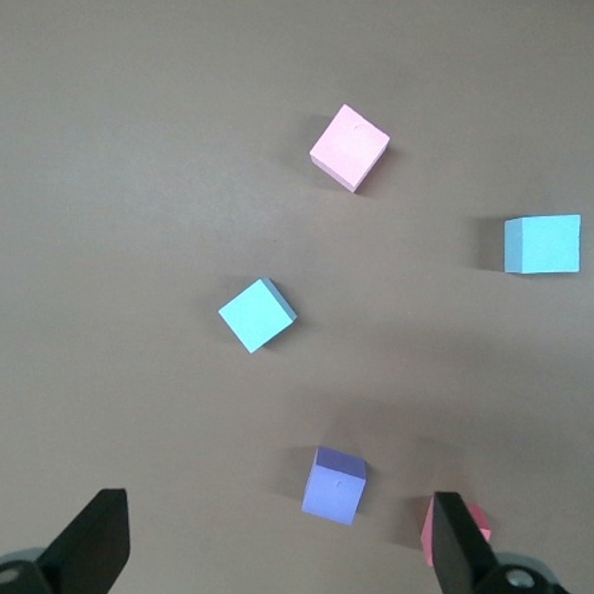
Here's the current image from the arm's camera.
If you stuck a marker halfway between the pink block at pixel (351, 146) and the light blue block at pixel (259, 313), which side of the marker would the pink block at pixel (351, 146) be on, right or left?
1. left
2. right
2
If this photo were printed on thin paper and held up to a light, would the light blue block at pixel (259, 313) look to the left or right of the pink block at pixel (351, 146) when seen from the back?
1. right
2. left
1
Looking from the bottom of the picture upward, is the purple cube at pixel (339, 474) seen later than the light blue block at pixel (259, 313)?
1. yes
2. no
2
